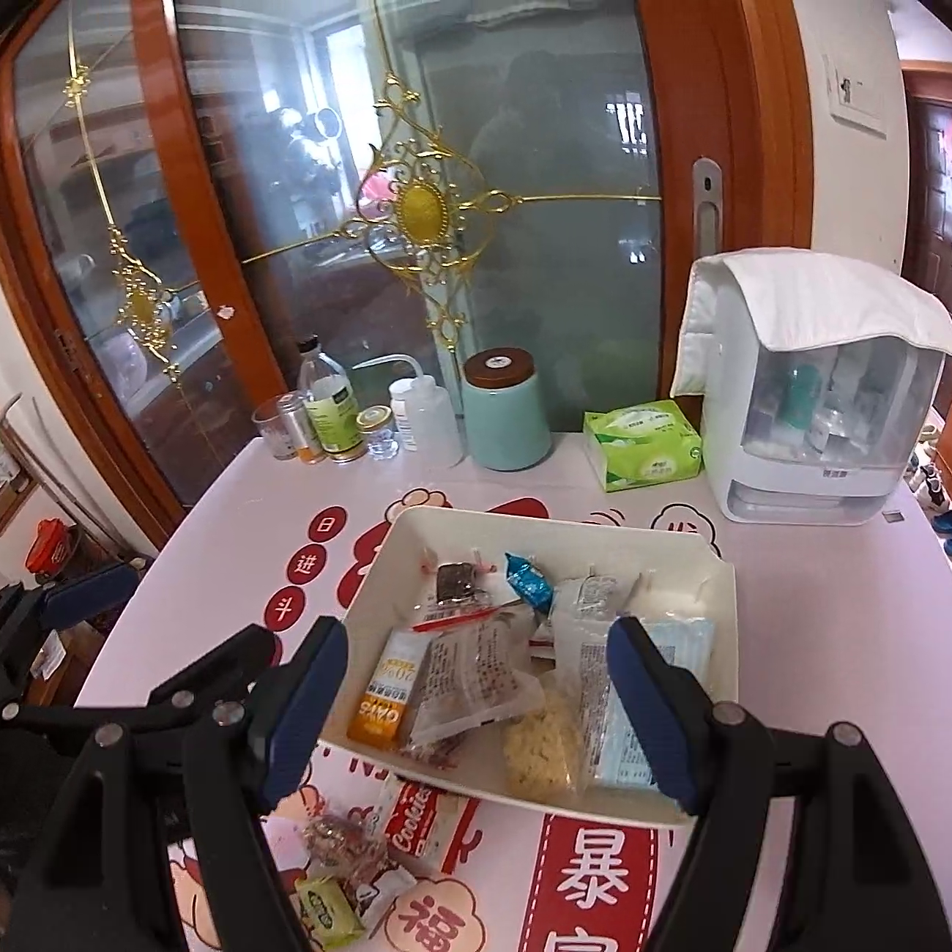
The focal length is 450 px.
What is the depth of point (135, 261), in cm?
57.0
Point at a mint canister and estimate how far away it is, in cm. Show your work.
Location: (510, 434)
Edges: (498, 348), (513, 470)
Apparent size = sqrt((513 - 498)**2 + (470 - 348)**2) = 123 px
Physical size ~ 15.5 cm
Distance = focal length * physical size / apparent size = 450 * 15.5 / 123 = 56.7 cm
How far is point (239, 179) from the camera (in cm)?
44.2
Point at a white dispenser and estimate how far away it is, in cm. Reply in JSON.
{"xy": [432, 425], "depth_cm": 56.1}
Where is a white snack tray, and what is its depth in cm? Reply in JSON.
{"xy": [688, 580], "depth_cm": 38.3}
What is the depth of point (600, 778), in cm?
26.0
